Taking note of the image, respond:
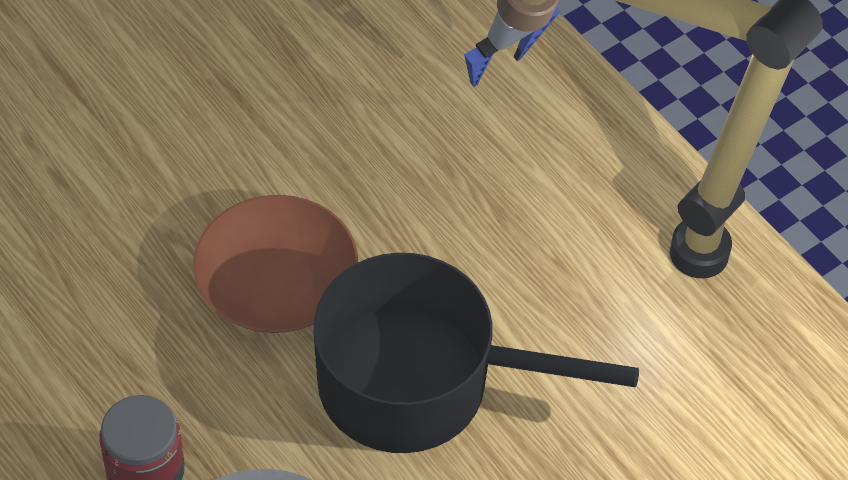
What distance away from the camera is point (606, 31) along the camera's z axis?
3.727m

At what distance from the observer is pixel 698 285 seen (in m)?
2.607

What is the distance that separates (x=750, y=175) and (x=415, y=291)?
3.842 feet

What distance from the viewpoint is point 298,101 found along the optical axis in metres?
2.747

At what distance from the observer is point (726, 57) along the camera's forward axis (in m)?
3.702

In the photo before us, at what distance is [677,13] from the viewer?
2.298 meters

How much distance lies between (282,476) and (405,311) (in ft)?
0.875

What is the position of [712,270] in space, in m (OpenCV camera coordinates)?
(0.344, 0.036, 2.597)

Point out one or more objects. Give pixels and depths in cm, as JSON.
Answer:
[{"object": "bowl", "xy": [271, 261], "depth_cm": 260.5}, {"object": "pot", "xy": [417, 353], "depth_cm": 253.8}]

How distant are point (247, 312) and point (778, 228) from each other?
1229 millimetres

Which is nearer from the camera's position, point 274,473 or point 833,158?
point 274,473

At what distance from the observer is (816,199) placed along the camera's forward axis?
3.539m

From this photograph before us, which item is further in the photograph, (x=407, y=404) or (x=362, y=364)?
(x=362, y=364)

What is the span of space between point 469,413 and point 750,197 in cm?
120.2

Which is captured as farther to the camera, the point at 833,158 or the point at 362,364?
the point at 833,158

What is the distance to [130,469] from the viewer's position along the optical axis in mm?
2355

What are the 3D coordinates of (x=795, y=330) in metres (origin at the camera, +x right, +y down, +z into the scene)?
(0.439, 0.107, 2.575)

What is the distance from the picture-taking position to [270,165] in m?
2.689
